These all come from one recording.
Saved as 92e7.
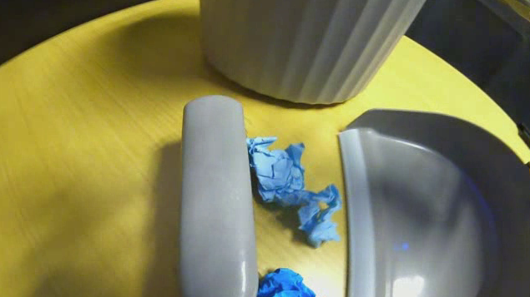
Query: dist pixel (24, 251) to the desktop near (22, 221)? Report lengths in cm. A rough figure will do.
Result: Approximately 3 centimeters.
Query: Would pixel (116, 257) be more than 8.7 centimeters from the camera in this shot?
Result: Yes
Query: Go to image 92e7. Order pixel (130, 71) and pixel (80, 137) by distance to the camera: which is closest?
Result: Going with pixel (80, 137).
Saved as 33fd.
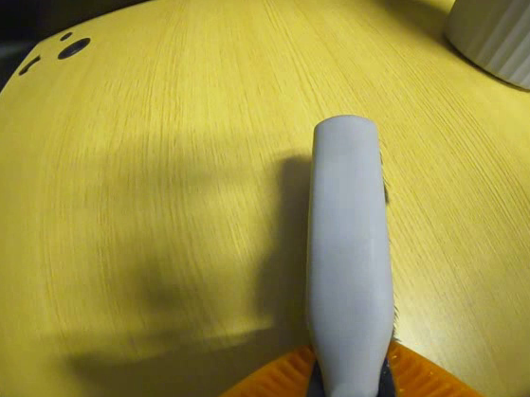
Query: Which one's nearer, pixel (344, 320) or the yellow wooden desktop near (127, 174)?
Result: Should be pixel (344, 320).
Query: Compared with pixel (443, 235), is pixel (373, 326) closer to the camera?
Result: Yes
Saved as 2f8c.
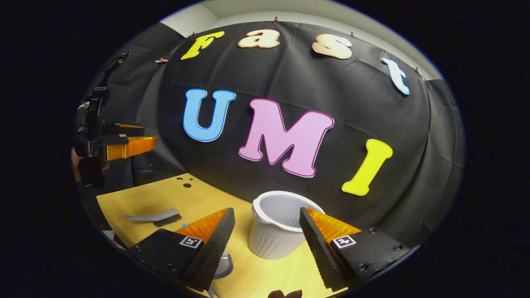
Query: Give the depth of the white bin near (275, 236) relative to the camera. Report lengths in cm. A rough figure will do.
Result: It's roughly 27 centimeters from the lens.
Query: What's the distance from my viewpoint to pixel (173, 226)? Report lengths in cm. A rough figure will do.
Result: 35 centimeters.
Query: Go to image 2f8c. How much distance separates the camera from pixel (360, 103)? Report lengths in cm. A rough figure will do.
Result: Approximately 41 centimeters.
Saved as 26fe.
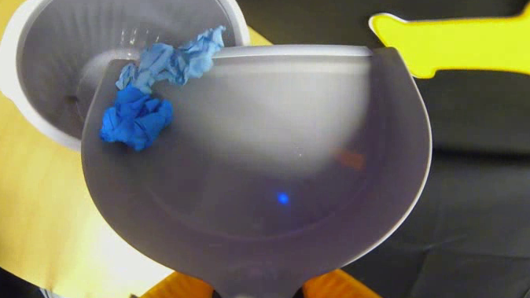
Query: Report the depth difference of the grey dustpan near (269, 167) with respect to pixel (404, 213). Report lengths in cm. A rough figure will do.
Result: 5 centimeters behind.
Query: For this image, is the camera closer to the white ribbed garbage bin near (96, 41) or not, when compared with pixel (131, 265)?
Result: Yes
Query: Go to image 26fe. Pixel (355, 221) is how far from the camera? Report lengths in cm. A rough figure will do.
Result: It's 13 centimeters away.
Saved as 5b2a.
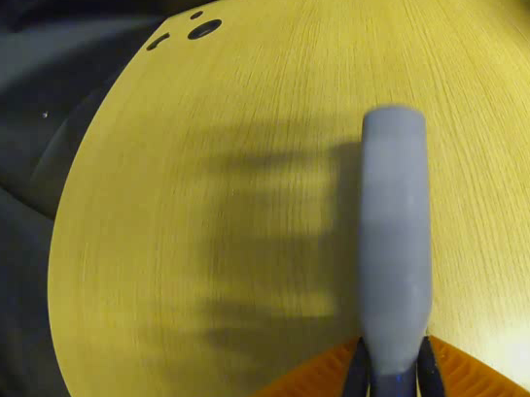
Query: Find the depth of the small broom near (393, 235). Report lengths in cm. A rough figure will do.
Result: The depth is 13 centimeters.
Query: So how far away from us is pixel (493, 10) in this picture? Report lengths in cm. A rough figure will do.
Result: About 26 centimeters.
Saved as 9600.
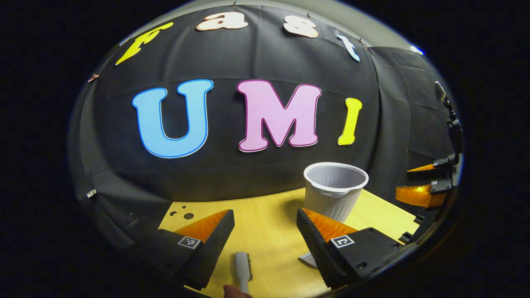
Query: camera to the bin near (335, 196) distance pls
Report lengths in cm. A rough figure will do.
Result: It's 31 centimeters away.
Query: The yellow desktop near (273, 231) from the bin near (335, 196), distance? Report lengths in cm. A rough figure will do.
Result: About 32 centimeters, straight-line.
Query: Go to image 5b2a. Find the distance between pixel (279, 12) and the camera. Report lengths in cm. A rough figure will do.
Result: Somewhere near 37 centimeters.
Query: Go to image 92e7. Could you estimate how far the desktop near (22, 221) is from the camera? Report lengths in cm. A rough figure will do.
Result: Its depth is about 13 centimeters.
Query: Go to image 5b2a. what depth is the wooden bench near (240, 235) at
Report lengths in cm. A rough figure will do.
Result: Estimated at 24 centimeters.
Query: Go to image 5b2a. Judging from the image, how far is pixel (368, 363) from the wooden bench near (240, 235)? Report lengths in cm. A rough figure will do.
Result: Close to 15 centimeters.
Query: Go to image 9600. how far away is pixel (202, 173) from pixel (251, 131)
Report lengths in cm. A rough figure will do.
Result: My estimate is 27 centimeters.
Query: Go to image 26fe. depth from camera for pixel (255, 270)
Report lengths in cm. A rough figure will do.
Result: Roughly 11 centimeters from the viewpoint.
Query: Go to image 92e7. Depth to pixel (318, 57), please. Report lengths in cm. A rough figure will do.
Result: Looks like 19 centimeters.
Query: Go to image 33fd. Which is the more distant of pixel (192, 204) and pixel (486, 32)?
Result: It's pixel (486, 32).
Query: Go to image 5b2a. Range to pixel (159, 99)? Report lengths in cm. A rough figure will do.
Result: Somewhere near 37 centimeters.
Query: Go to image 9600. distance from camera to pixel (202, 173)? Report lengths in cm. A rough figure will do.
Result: About 47 centimeters from the camera.
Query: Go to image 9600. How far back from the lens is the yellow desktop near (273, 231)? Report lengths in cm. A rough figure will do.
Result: About 45 centimeters from the camera.
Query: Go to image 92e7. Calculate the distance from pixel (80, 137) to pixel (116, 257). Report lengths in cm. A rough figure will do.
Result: They're about 12 centimeters apart.
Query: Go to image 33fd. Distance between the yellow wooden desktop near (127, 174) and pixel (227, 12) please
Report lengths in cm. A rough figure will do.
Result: The distance is about 30 centimeters.
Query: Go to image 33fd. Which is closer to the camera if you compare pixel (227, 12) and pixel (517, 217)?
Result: Looks like pixel (517, 217).
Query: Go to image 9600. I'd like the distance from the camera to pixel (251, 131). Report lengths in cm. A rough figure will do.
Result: Pixel (251, 131) sits about 45 centimeters away.
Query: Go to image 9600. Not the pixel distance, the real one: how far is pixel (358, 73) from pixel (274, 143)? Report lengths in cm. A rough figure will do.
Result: Best guess: 63 centimeters.
